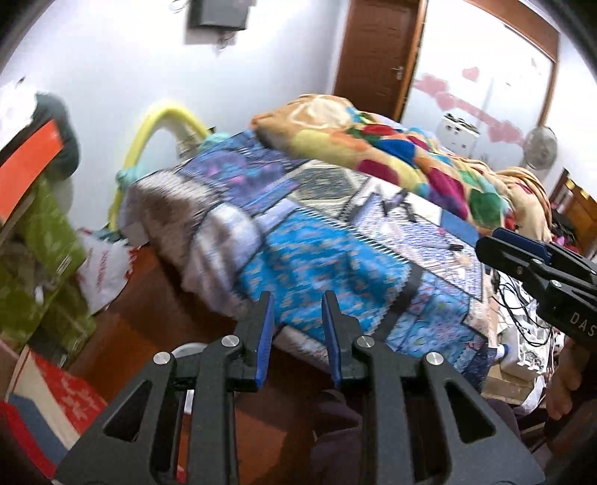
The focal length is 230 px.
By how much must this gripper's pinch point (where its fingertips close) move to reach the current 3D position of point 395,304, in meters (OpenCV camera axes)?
(0.166, 0.073, 0.228)

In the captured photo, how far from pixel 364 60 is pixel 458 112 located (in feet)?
4.312

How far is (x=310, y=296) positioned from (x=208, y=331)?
0.501 m

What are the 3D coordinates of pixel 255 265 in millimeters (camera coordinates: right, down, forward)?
(-76, 41, 387)

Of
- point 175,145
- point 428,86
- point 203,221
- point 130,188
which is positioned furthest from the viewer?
point 428,86

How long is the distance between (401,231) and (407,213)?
8.2cm

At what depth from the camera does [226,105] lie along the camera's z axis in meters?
1.265

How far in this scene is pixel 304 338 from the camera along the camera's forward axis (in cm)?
37.1

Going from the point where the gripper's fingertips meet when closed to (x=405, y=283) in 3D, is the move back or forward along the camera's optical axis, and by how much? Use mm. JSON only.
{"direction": "forward", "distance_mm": 224}

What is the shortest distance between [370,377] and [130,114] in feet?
3.913

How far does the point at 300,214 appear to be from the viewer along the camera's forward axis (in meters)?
0.447

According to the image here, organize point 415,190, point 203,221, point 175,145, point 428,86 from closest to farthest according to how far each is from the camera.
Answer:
point 203,221 < point 415,190 < point 175,145 < point 428,86

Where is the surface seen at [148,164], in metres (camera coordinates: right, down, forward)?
(-0.772, -0.394, 0.940)

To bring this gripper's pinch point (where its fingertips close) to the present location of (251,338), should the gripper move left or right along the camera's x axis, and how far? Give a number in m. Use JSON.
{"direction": "left", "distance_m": 0.018}

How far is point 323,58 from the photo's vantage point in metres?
2.039

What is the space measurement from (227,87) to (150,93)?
0.579 meters

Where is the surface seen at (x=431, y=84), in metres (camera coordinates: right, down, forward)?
(1.242, -1.474, 1.498)

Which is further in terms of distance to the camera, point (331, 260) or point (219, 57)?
point (219, 57)

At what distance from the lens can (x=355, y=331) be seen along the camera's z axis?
85 mm

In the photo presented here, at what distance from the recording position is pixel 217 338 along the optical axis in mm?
680

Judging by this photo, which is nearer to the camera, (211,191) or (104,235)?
(211,191)

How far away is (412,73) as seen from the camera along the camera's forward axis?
1516 mm

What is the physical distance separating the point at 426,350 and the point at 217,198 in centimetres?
46.7

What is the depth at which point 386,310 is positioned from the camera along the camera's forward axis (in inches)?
14.34

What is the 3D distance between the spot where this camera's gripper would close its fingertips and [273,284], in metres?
0.258

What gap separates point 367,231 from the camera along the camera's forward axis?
0.433 meters

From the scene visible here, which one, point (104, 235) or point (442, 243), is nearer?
point (442, 243)
